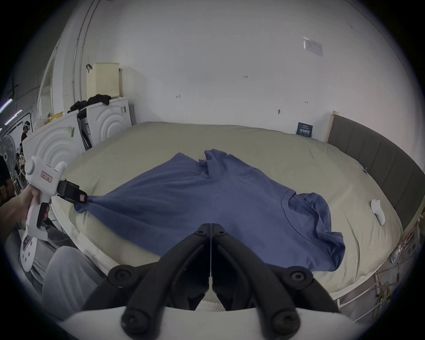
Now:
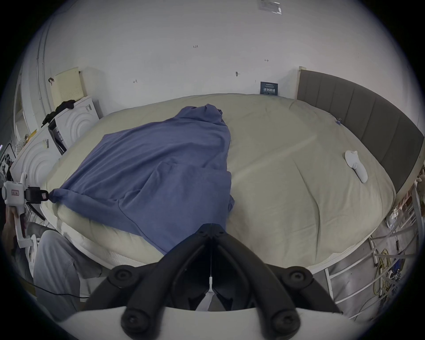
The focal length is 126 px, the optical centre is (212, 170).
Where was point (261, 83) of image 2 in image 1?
[299, 123]
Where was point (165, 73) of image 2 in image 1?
[211, 96]
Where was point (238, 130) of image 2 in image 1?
[300, 177]
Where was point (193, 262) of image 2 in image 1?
on the gripper
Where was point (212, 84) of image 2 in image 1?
[254, 118]
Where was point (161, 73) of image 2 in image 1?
[207, 95]
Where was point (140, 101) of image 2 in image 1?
[178, 118]
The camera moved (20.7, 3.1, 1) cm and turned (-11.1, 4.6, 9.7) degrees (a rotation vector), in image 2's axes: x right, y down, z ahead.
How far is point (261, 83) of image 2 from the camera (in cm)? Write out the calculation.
Same point in image 1: (299, 123)
Lens distortion: too large to triangulate
Depth by eye: about 91.6 cm
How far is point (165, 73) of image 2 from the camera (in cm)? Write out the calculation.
Same point in image 1: (211, 96)
Lens distortion: too large to triangulate
Depth by eye: about 86.7 cm
